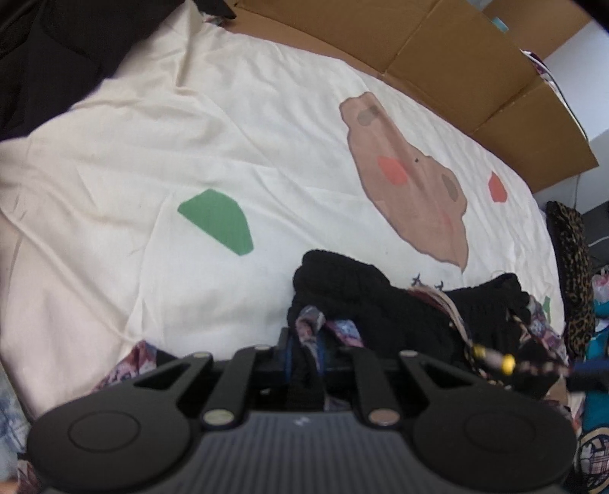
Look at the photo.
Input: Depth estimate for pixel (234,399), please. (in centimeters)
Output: 6 cm
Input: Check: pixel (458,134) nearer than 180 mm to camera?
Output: no
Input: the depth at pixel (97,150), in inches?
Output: 6 in
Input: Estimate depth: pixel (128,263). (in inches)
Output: 6 in
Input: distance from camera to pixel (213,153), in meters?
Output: 0.20 m
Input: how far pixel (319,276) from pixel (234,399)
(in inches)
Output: 4 in
